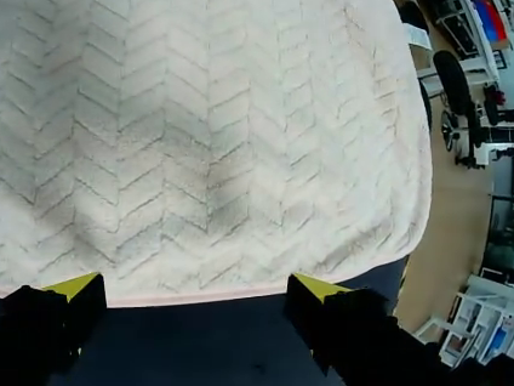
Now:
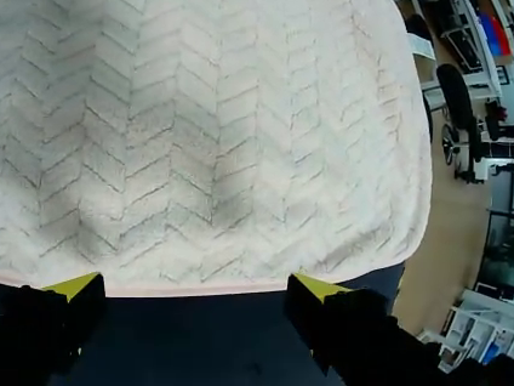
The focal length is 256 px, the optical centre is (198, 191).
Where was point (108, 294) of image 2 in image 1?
[109, 302]
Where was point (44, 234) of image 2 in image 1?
[42, 250]
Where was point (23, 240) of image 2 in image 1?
[22, 256]
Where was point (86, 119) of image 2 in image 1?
[76, 133]
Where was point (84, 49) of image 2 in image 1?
[70, 61]
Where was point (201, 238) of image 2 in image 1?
[197, 246]
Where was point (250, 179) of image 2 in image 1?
[245, 184]
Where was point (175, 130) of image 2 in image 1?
[165, 140]
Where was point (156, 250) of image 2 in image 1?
[154, 260]
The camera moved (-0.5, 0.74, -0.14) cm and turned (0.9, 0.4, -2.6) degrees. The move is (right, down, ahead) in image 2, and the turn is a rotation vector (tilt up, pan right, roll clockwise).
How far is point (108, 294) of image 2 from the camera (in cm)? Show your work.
In image 1: (109, 302)
Lens distortion: too large to triangulate
Depth ≈ 14.4 cm
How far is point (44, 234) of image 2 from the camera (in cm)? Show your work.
In image 1: (42, 250)
Lens distortion: too large to triangulate
Depth ≈ 13.4 cm
